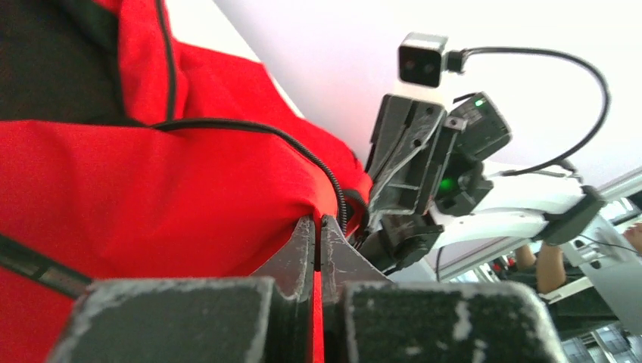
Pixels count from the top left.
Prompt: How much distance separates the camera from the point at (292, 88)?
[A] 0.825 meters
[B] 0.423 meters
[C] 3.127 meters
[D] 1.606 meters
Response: A

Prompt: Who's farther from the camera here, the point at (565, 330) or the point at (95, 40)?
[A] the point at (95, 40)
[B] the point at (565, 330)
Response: B

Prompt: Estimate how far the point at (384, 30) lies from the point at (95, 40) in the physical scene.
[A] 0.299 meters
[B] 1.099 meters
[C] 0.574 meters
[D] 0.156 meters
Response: C

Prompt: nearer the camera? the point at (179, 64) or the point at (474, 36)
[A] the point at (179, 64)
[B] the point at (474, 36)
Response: A

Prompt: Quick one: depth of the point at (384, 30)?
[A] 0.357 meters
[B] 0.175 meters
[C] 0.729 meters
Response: C

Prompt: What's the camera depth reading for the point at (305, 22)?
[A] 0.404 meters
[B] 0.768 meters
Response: B

